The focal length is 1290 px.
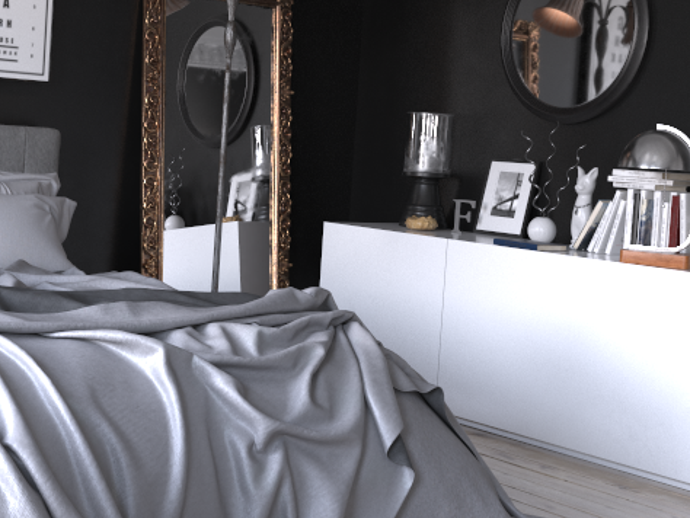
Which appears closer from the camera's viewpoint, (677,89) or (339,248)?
(677,89)

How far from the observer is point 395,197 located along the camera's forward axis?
753 cm

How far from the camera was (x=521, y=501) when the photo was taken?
5.02 meters

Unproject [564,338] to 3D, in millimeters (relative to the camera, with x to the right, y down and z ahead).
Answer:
(955, 344, 5787)

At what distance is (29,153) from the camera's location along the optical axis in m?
6.19

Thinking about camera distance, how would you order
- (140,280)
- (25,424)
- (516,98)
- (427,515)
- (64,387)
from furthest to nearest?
1. (516,98)
2. (140,280)
3. (427,515)
4. (64,387)
5. (25,424)

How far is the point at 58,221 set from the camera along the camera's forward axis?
591 cm

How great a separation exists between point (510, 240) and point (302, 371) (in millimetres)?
2148

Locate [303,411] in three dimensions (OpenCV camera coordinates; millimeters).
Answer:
(-131, 470, 4030)

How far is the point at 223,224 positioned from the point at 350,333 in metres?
2.72

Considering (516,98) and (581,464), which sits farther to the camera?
(516,98)

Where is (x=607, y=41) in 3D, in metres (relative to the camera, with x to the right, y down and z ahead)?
(1.27, -1.06, 6.36)

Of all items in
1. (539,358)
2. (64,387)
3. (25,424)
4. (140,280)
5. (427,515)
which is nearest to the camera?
(25,424)

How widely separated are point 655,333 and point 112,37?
3103 millimetres

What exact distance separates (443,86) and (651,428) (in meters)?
2.53

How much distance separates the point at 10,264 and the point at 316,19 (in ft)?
9.93

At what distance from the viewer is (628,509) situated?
5023 mm

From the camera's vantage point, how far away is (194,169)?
22.6 ft

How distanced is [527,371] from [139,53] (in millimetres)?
2605

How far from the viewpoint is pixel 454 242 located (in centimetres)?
627

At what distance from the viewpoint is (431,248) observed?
21.0 feet

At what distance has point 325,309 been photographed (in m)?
4.90

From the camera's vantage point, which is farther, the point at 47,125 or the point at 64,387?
the point at 47,125
